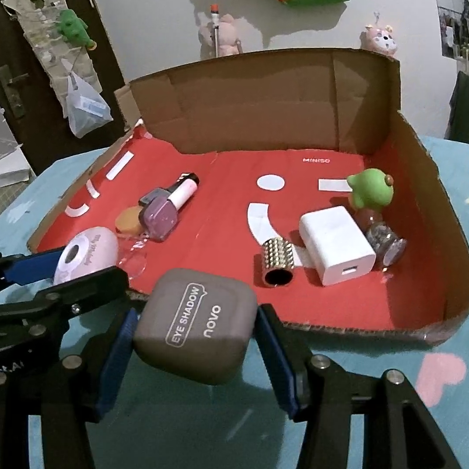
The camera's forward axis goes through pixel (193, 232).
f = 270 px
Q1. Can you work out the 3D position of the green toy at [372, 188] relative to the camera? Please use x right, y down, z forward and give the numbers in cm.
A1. (15.4, -4.6, 19.2)

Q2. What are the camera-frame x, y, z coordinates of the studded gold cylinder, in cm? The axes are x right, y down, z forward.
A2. (6.1, 0.7, 19.1)

